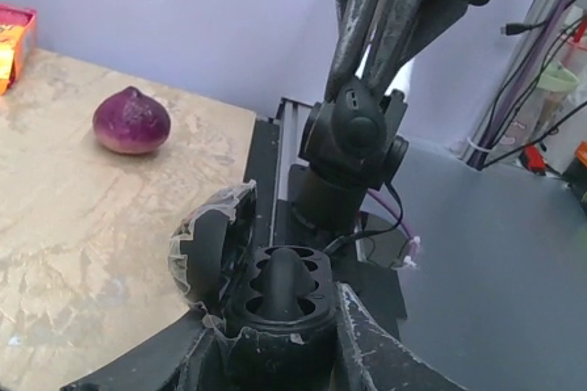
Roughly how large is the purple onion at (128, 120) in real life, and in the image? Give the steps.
Physical size ≈ 6.6 cm
Opposite edges: (106, 99), (156, 148)
Size in pixels = √((156 − 106)² + (148 − 99)²) = 70 px
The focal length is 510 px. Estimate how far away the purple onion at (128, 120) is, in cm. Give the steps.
Depth = focal length × physical size ÷ size in pixels = 510 × 6.6 ÷ 70 = 48.1 cm
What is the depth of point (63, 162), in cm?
48.5
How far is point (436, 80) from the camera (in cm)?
73.7
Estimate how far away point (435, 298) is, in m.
0.49
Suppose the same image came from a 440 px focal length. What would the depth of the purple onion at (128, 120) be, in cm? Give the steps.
Depth = focal length × physical size ÷ size in pixels = 440 × 6.6 ÷ 70 = 41.5 cm
